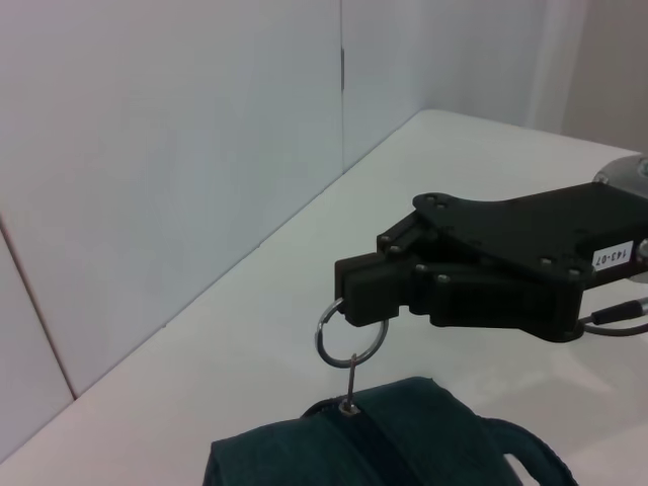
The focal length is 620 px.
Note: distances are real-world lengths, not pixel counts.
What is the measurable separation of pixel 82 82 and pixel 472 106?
723 mm

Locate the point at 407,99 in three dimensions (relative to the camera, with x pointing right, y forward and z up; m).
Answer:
(0.112, 0.769, 0.182)

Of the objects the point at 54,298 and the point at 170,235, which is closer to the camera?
the point at 54,298

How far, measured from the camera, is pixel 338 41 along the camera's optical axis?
590 millimetres

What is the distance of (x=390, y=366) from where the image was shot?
0.47 m

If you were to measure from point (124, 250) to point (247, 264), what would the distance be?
14.9 centimetres

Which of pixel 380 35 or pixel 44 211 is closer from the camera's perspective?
pixel 44 211

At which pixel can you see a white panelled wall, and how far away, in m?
[204,152], 0.485 m

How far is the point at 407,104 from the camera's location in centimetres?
77.5

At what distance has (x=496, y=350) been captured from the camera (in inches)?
19.01

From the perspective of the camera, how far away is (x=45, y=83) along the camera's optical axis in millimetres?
351

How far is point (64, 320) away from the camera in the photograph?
427mm

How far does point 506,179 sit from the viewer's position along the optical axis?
0.68 metres

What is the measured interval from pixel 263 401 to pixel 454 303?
0.25 m

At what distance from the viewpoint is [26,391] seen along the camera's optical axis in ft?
1.38

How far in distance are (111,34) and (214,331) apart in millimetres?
243

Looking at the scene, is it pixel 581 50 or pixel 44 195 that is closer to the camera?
pixel 44 195

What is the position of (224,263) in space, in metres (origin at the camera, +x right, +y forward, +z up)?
(-0.085, 0.562, -0.016)
